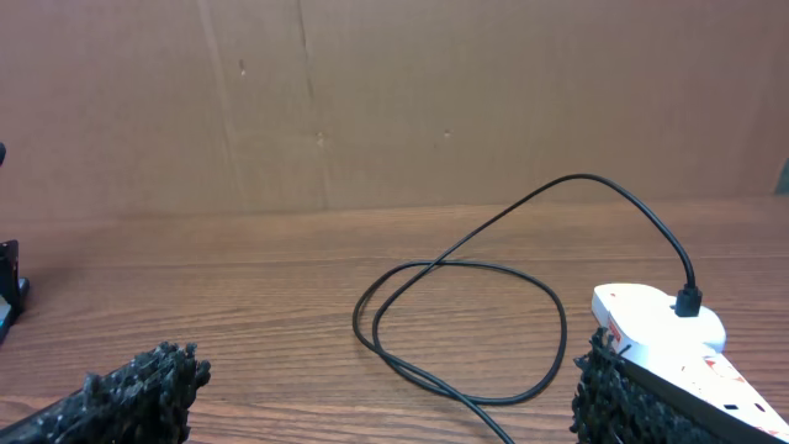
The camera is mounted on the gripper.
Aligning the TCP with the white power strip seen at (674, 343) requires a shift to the right.
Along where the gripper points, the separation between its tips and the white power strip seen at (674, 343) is 0.14 meters.
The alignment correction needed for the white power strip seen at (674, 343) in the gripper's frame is 0.19 meters to the right and 0.12 meters down.
